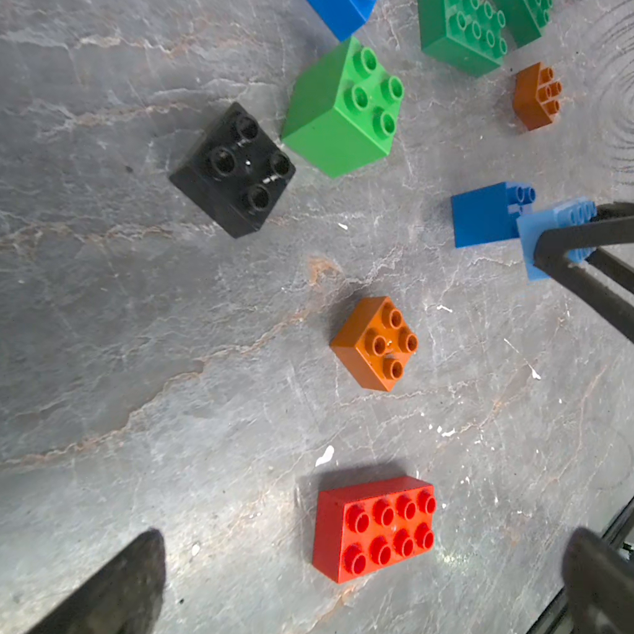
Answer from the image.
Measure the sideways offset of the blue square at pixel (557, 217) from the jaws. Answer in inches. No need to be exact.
Approximately 4 in to the right.
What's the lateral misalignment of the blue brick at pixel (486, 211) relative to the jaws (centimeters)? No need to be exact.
For the blue brick at pixel (486, 211): 8 cm to the right.
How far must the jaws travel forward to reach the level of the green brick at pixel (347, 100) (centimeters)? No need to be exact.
Roughly 11 cm ahead of the tips.
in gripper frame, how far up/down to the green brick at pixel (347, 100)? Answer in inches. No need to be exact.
For the arm to point straight at the green brick at pixel (347, 100), its up/down shift in the gripper frame is 3 in up.
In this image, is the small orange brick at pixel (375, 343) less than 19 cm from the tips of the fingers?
yes
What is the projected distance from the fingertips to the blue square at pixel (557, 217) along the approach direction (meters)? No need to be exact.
Approx. 0.15 m.
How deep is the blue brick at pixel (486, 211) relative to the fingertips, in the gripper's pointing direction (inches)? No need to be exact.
The blue brick at pixel (486, 211): 7 in.
